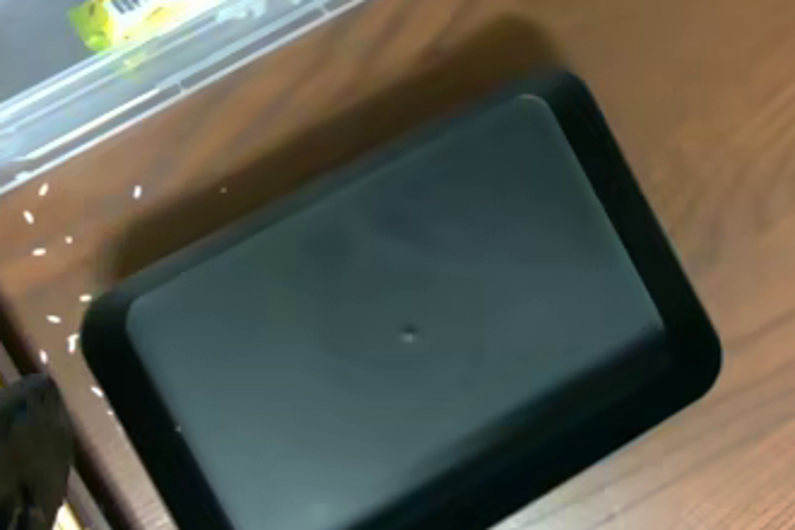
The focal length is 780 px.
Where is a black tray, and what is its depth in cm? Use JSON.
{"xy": [405, 348], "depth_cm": 40.7}
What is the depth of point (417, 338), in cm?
40.8
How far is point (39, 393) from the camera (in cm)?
9.0
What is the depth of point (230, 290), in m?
0.397
